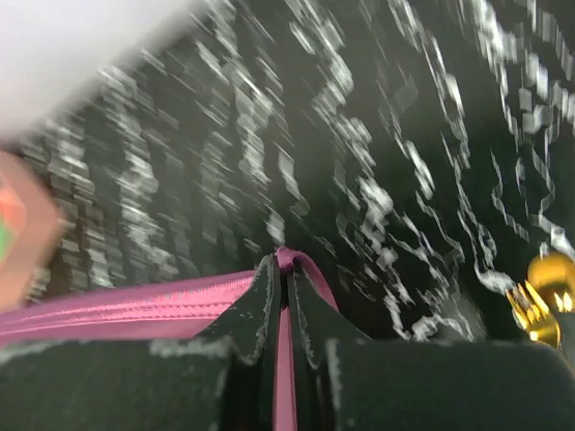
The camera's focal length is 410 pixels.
> Distance of the spot at pixel column 562, row 300 from the lens?
34.6 cm
> Distance of the spot at pixel column 530, row 337 from the lens?
35.5 cm
> Distance of the spot at pixel column 168, row 217 from the lens?
57.6 cm
> Distance of the spot at pixel column 130, row 110 from the lens?
63.9 cm
> Distance of the spot at pixel column 281, row 160 from the lens?
49.7 cm
